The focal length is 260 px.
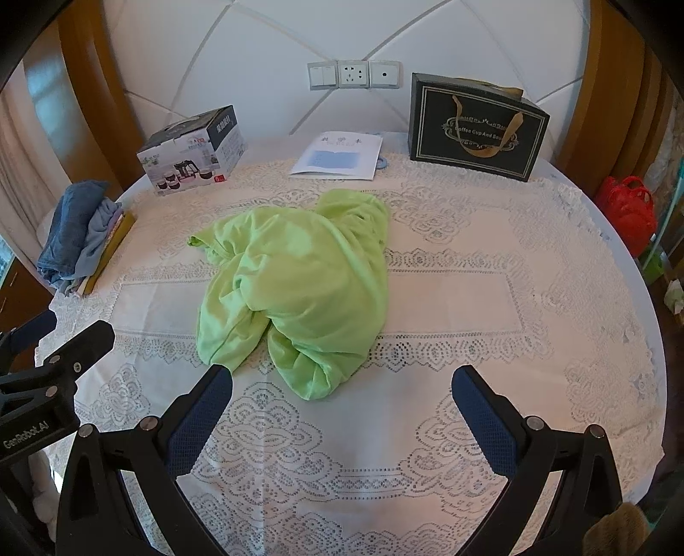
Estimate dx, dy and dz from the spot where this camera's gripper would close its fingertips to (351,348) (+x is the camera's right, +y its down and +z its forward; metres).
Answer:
(0.011, 0.021, 0.130)

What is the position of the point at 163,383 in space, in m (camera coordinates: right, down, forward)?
(-0.222, 0.117, 0.267)

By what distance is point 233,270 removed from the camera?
0.32 metres

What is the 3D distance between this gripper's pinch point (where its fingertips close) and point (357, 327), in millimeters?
140

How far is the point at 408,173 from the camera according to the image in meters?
0.44

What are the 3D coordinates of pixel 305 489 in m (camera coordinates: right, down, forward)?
(-0.032, 0.191, 0.202)

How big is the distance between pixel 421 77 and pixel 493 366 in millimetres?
486

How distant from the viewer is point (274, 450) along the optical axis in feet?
0.74

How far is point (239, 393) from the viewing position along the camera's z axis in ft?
0.85

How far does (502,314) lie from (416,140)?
1.149 feet

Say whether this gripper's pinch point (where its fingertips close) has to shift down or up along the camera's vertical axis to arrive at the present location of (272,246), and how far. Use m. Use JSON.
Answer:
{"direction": "up", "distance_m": 0.088}

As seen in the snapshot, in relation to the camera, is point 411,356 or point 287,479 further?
point 411,356

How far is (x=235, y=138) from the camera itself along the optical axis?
1.645ft

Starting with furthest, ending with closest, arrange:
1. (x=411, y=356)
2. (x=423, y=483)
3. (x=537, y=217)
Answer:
(x=537, y=217)
(x=411, y=356)
(x=423, y=483)

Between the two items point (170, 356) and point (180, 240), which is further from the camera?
point (180, 240)

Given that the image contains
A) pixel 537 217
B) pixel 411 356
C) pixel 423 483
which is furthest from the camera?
pixel 537 217

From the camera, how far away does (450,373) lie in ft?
0.83

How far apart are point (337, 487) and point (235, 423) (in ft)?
0.41

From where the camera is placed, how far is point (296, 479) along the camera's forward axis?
0.21 m

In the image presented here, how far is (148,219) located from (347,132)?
19.08 inches

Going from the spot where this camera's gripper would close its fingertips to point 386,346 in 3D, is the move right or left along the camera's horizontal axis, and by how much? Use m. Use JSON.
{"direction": "right", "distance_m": 0.049}

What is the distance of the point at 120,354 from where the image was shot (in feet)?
0.95

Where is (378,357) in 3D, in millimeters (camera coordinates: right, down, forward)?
(41, 70, 269)

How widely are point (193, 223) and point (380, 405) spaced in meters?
0.43

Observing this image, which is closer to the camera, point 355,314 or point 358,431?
point 358,431

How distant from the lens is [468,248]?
34.1 cm

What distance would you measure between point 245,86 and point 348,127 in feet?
1.09
